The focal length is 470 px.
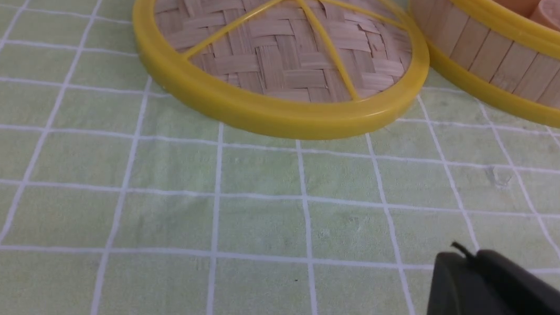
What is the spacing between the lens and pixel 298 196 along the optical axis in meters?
0.262

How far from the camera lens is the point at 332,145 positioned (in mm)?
295

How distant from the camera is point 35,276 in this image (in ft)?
0.673

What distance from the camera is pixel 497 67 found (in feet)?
1.115

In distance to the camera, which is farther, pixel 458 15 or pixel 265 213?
pixel 458 15

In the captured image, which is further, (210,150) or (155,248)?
(210,150)

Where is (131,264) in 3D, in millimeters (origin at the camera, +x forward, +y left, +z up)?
(216, 67, -49)

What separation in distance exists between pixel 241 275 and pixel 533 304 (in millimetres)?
149

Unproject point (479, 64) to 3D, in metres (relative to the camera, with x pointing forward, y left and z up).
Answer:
(0.348, -0.145, 0.068)

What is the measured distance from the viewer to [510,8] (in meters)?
0.360

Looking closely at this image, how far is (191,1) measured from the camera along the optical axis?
335 mm

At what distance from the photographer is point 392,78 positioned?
327 millimetres

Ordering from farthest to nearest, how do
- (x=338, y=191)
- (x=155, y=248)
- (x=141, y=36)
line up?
(x=141, y=36), (x=338, y=191), (x=155, y=248)

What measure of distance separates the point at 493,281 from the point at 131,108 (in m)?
0.238

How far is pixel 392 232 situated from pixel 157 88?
16.9 cm

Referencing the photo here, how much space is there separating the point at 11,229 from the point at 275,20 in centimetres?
20.4

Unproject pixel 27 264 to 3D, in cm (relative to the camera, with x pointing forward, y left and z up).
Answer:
(20.8, 11.0, -4.7)

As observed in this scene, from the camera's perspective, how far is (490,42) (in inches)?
13.18

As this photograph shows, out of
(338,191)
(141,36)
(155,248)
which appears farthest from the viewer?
(141,36)

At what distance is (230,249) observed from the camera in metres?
0.231

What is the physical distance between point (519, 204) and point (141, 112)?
23.5 centimetres

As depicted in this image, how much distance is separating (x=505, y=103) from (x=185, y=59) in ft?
0.759

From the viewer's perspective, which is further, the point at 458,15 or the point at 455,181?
the point at 458,15
